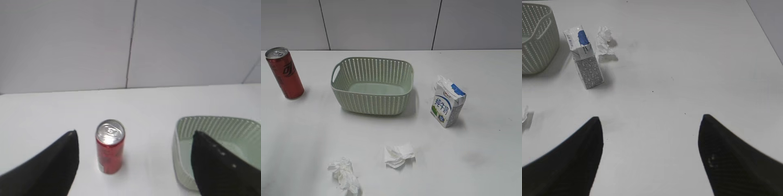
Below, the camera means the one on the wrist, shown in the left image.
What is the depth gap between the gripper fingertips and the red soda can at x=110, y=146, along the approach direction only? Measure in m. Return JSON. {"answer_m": 0.202}
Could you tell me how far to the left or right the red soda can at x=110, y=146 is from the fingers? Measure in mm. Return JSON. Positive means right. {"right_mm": -41}
